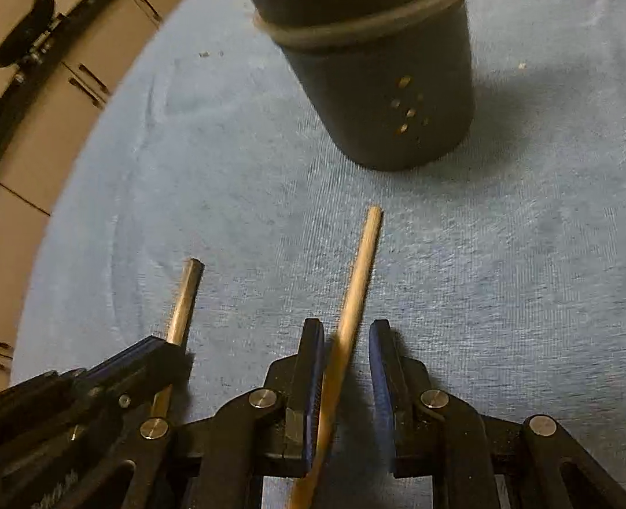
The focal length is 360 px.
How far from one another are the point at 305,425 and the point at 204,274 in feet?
0.38

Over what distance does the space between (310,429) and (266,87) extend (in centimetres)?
21.0

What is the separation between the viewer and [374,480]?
0.11 metres

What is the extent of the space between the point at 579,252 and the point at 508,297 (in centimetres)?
3.4

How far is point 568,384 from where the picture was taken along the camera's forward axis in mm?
92

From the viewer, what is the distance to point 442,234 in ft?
0.44

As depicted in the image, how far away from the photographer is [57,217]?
0.950ft

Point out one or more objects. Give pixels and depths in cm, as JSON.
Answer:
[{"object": "dark perforated holder", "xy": [384, 92], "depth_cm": 10.9}]

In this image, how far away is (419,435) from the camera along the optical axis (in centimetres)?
7.2

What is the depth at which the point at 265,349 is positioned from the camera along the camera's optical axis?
0.15 metres

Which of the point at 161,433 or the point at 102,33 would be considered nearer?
the point at 161,433

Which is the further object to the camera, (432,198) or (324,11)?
(432,198)

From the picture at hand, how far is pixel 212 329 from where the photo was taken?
0.16m

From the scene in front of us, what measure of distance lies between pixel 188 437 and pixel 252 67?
0.24 metres

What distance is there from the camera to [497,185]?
13.0 centimetres

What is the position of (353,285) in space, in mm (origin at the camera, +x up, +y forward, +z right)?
(-12, 138, 16)

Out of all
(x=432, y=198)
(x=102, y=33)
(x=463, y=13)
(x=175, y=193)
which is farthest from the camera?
(x=102, y=33)

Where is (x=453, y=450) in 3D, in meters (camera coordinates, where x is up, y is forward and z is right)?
(-0.041, 0.061, 0.028)
